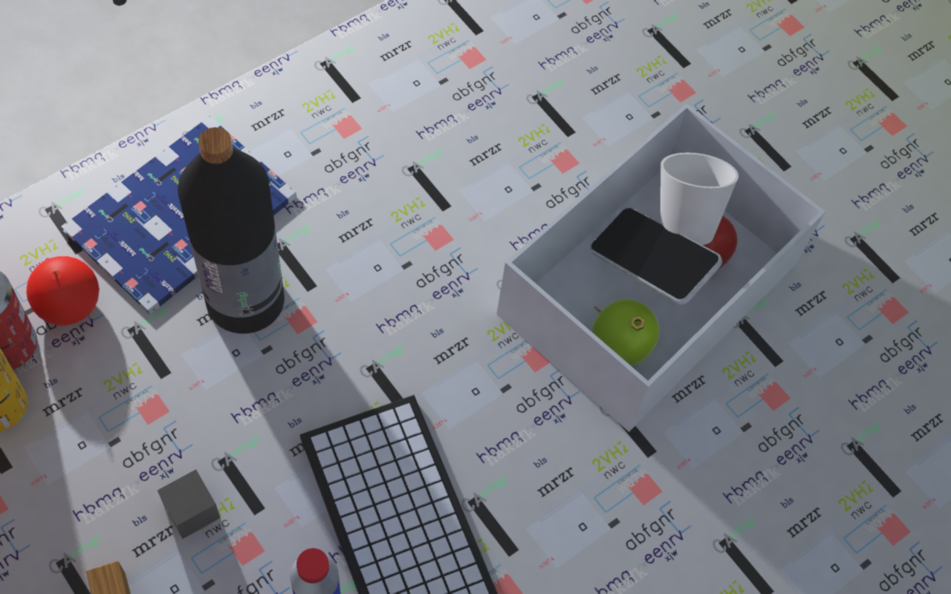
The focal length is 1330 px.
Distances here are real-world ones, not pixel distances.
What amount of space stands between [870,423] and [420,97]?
0.658 m

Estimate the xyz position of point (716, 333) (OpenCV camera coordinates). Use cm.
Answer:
(26.3, 4.0, 145.0)

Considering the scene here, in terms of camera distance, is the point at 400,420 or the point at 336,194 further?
the point at 336,194

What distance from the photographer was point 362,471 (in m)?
1.390

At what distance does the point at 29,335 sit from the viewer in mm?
1417

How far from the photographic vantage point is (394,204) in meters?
1.563

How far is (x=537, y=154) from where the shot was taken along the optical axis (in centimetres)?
160.9

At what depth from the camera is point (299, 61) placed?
165.2 cm

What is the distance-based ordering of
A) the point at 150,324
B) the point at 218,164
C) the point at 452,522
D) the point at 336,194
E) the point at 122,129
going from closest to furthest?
1. the point at 218,164
2. the point at 452,522
3. the point at 150,324
4. the point at 336,194
5. the point at 122,129

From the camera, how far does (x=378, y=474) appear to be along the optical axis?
138.7cm

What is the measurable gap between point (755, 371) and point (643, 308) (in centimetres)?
15.9

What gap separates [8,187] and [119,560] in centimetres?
133.7

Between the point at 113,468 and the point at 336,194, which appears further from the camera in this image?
the point at 336,194

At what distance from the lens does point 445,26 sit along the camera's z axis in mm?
1693

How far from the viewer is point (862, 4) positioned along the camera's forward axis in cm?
175.4

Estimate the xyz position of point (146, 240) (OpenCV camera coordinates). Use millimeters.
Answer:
(-373, -64, 1507)
